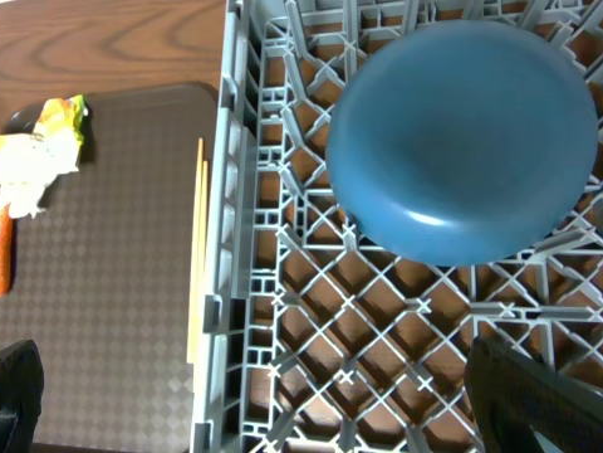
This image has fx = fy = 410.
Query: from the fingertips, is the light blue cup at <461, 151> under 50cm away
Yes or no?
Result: Yes.
